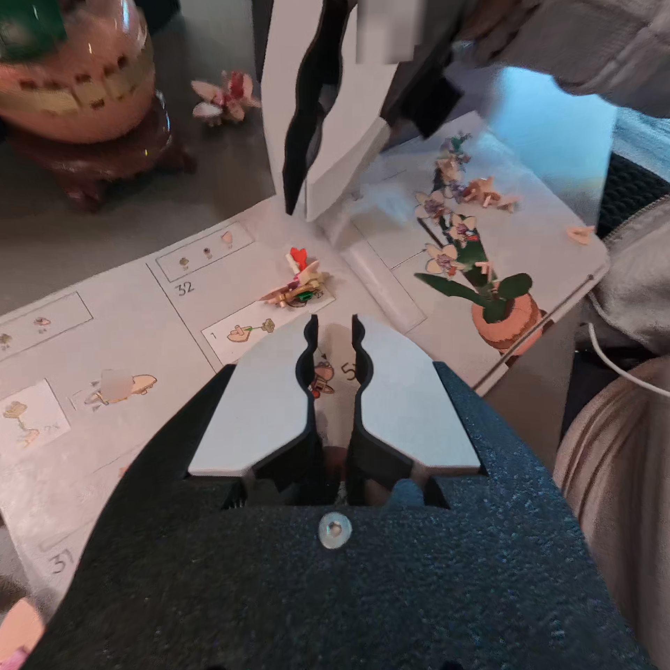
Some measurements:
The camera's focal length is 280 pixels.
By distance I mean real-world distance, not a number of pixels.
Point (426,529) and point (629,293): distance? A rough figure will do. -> 27 cm
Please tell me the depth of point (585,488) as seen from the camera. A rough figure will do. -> 19 cm
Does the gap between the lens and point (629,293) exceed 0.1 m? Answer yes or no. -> yes
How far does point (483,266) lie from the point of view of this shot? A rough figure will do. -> 20 cm
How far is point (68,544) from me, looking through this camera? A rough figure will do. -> 12 cm
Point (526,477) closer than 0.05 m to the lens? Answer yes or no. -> no
